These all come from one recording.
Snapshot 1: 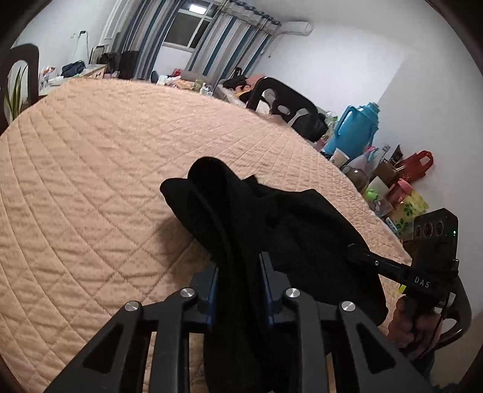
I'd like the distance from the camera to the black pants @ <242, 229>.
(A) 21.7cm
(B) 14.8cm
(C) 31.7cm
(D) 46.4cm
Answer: (B)
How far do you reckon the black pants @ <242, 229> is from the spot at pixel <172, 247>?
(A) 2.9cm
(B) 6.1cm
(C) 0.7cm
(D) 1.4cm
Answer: (B)
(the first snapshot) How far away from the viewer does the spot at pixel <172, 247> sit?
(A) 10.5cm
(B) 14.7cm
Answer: (B)
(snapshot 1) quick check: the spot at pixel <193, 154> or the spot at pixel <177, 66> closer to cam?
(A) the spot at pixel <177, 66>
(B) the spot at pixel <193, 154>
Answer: (B)
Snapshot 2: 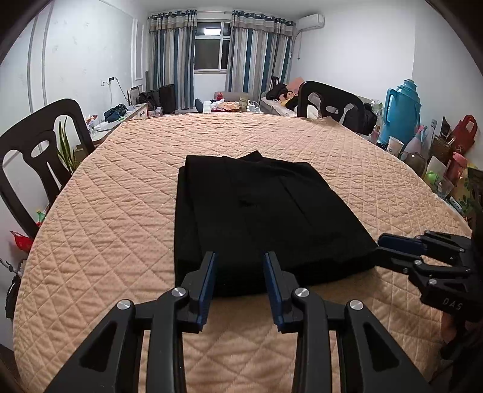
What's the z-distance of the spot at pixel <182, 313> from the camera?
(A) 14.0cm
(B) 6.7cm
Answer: (B)
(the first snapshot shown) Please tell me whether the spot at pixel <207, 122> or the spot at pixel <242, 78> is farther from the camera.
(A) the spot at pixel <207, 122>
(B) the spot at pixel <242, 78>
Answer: (B)
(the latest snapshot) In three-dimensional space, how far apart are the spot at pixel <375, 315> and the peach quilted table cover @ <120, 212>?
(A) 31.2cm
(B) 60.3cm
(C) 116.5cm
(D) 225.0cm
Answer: (A)
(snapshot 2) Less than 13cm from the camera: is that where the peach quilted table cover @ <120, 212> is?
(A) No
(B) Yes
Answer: (A)
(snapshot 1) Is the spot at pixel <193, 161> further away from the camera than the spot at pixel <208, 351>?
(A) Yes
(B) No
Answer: (A)
